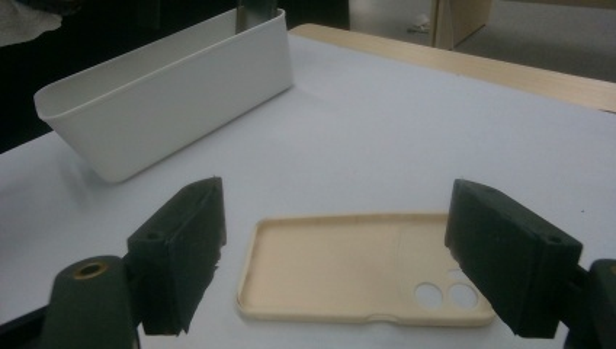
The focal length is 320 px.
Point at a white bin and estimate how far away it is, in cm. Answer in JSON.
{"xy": [167, 93], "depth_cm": 32.6}
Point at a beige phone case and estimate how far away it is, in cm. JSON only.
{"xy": [342, 268], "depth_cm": 22.7}
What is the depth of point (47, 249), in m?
0.292
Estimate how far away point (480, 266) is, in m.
0.082
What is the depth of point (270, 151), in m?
0.341
